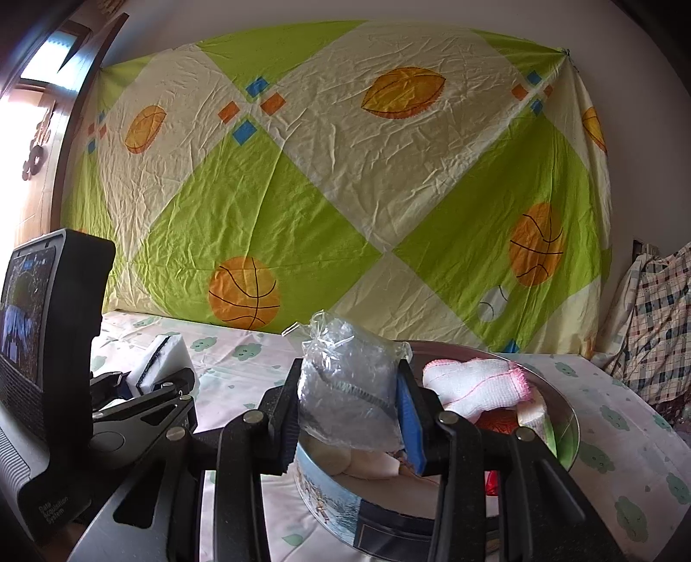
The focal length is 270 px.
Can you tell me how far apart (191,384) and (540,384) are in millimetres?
341

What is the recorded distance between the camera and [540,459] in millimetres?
50

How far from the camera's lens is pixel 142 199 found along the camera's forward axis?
41.5 cm

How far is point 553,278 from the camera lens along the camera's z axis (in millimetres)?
408

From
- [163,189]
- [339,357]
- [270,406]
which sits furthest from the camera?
[163,189]

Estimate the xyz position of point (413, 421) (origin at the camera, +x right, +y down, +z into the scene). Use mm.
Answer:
(22, 41, 79)

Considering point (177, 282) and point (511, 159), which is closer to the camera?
point (511, 159)

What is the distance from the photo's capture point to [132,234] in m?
0.436

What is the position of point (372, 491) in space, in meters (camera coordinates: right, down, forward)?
(0.019, 0.153, 0.168)

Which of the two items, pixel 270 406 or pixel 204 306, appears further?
pixel 204 306

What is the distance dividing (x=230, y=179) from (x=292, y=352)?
1.054 feet

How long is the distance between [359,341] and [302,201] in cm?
34.8

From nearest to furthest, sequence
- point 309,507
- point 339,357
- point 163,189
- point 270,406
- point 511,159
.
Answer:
point 270,406 < point 339,357 < point 309,507 < point 511,159 < point 163,189

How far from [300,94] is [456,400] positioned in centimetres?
50.3

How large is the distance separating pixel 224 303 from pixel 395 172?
1.261ft

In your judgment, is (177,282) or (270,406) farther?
(177,282)

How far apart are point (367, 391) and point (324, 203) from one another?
35.7cm

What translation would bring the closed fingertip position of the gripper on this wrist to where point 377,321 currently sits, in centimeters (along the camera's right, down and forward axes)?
(5.2, 0.6, 34.8)

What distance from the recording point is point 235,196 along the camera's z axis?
0.407 metres

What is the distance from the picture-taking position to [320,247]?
425mm

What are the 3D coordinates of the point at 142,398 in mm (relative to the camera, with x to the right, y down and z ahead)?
(-115, 57, 107)

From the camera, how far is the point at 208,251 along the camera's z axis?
1.423ft

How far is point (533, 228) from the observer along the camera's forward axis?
39.1 centimetres

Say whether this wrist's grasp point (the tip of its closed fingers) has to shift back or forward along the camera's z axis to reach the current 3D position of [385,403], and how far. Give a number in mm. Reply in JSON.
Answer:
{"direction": "back", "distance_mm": 25}

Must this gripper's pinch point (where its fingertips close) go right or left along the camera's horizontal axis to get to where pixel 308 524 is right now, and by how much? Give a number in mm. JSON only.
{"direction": "left", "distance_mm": 30}

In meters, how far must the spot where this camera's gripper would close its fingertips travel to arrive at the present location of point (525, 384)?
0.152

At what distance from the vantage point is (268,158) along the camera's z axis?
0.389 m
